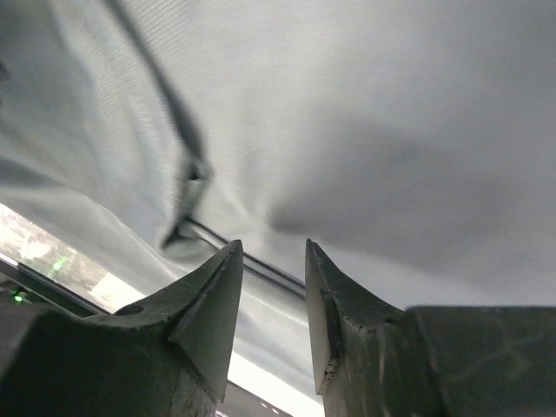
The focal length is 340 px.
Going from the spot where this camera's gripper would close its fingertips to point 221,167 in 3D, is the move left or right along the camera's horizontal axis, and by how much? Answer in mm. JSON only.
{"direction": "left", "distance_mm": 24}

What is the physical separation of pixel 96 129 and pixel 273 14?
11.3cm

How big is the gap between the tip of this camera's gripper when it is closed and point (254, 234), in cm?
2.9

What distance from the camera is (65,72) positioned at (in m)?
0.156

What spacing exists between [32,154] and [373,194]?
20.5cm

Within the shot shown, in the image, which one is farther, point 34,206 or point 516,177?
point 34,206

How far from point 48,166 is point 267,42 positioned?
171 millimetres

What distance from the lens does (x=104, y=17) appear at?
0.434ft

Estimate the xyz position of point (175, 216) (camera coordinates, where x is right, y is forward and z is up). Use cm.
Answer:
(-6.0, 18.9, -0.6)

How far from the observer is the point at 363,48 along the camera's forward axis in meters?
0.106

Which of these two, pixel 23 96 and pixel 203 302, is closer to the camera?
pixel 203 302

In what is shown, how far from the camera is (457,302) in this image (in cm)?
15.4

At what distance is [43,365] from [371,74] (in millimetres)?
109

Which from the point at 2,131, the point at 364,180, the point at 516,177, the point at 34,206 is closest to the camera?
the point at 516,177

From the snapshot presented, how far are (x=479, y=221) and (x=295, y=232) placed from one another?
77mm

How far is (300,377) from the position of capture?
0.830 feet

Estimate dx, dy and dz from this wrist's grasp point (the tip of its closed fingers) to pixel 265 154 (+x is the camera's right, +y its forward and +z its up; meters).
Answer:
(-0.003, -0.006, 0.041)

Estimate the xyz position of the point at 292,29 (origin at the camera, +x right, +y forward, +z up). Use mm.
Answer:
(2, 110, 57)

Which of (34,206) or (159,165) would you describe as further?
(34,206)

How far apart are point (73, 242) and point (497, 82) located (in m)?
0.280

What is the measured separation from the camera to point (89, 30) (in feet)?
0.453

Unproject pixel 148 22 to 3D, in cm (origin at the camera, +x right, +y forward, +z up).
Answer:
(-5.1, 12.7, 6.9)

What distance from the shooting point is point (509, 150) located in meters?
0.108

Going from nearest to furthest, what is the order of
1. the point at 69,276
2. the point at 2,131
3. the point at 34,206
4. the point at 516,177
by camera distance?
the point at 516,177 → the point at 2,131 → the point at 34,206 → the point at 69,276

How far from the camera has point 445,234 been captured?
5.31 inches

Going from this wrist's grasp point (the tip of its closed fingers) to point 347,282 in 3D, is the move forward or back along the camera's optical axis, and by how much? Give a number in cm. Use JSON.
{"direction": "back", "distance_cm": 5.1}

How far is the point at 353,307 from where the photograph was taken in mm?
78
